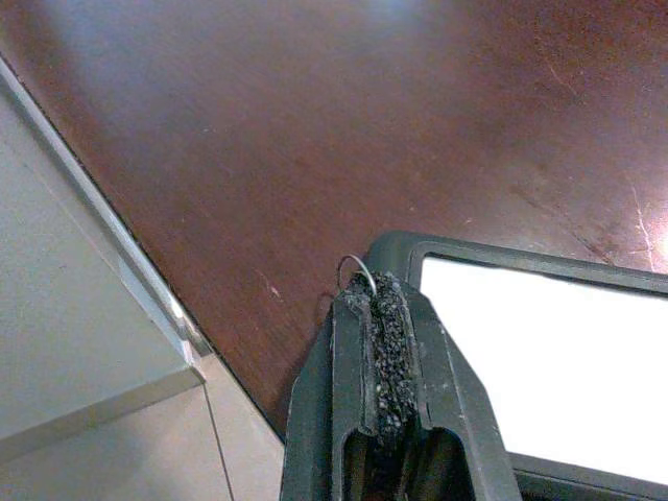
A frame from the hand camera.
### the depth at the lit white screen @ (x=544, y=365)? A rough figure will do.
That's 10 cm.

### depth of the surface at (x=386, y=89)
A rough figure will do.
I'd estimate 17 cm.

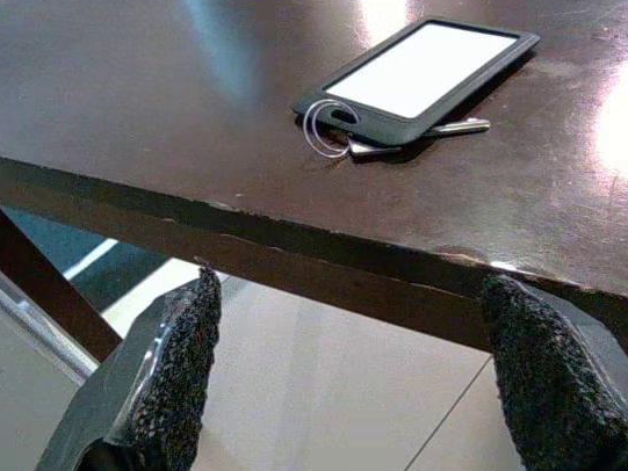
### the depth at the surface at (x=520, y=43)? A rough figure will do.
That's 22 cm.

### depth of the surface at (x=449, y=217)
A rough figure will do.
I'd estimate 15 cm.

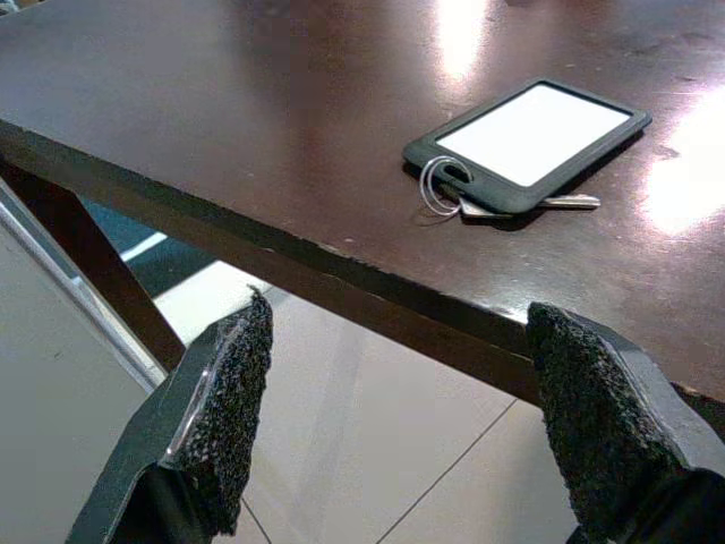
### the depth at the silver key @ (x=568, y=202)? A rough figure will do.
That's 16 cm.

### depth of the surface at (x=655, y=132)
A rough figure will do.
I'd estimate 19 cm.

